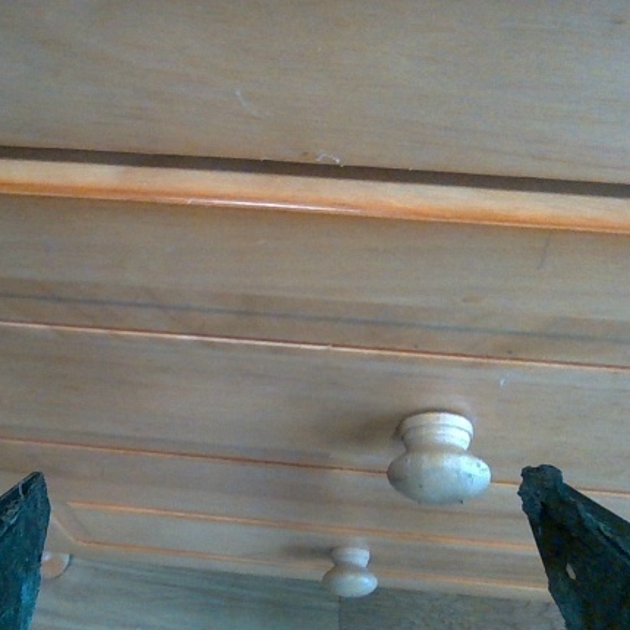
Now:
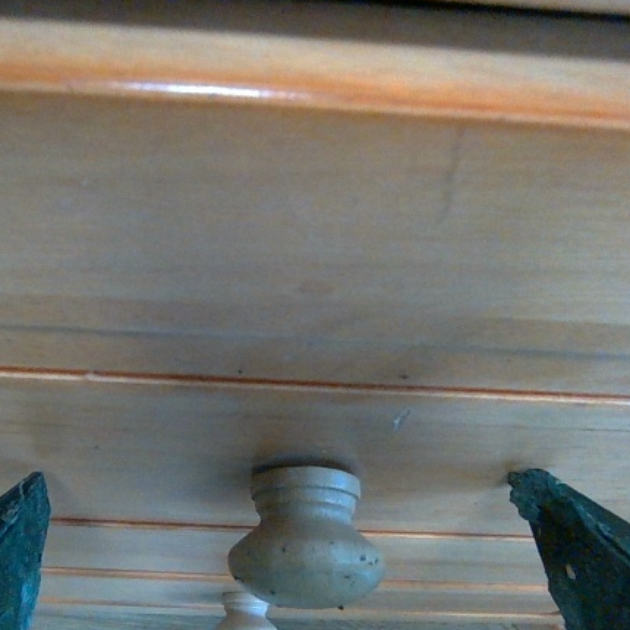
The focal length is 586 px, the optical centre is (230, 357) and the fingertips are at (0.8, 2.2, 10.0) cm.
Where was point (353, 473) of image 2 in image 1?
[469, 420]
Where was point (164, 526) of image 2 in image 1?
[320, 468]
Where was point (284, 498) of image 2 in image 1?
[425, 432]
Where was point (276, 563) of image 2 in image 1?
[424, 466]
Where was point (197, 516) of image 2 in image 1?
[346, 459]
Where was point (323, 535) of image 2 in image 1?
[453, 451]
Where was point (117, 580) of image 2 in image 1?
[255, 529]
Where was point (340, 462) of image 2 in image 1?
[461, 411]
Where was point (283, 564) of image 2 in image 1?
[429, 467]
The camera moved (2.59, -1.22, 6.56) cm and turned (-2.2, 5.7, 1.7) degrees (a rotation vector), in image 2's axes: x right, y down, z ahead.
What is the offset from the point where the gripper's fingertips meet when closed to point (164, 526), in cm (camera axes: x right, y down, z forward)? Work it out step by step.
In image 1: (320, 468)
Lens distortion: small
Corrected for the turn = (320, 468) rotated by (2.2, -5.7, -1.7) degrees = (264, 442)
Disparity in x = 264 - 164 = 100 px
Pixels from centre = 264 - 230 = 34 px
Depth = (focal length · move right - pixels from centre · move ahead) / disparity = (586 · 2.59 - 34 · 6.56) / 100 = (1517.74 - 223.04) / 100 = 1294.7 / 100 = 12.9 cm
Right of the camera = (x - centre x) · depth / focal length = (164 - 230) · 12.9 / 586 = -1.5 cm
Down from the camera = (y - centre y) · depth / focal length = (526 - 357) · 12.9 / 586 = 3.7 cm
From the fingertips = (right, down, depth) - fingertips = (-1.5, 3.7, 12.9) - (0.8, 2.2, 10.0) = (-2.3, 1.5, 2.9) cm
Between the fingers? no
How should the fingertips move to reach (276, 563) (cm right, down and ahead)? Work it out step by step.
In image 1: (424, 466)
Lens distortion: small
Corrected for the turn = (424, 466) rotated by (2.2, -5.7, -1.7) degrees = (363, 435)
Disparity in y = 435 - 563 = -128 px
Pixels from centre = 435 - 357 = 78 px
Depth = (focal length · move down - pixels from centre · move ahead) / disparity = (586 · (-1.22) - 78 · 6.56) / (-128) = (-714.92 - 511.68) / (-128) = -1226.6 / (-128) = 9.6 cm
Right of the camera = (x - centre x) · depth / focal length = (276 - 230) · 9.6 / 586 = 0.8 cm
Down from the camera = (y - centre y) · depth / focal length = (563 - 357) · 9.6 / 586 = 3.4 cm
From the fingertips = (right, down, depth) - fingertips = (0.8, 3.4, 9.6) - (0.8, 2.2, 10.0) = (0.0, 1.2, -0.4) cm
Between the fingers? yes
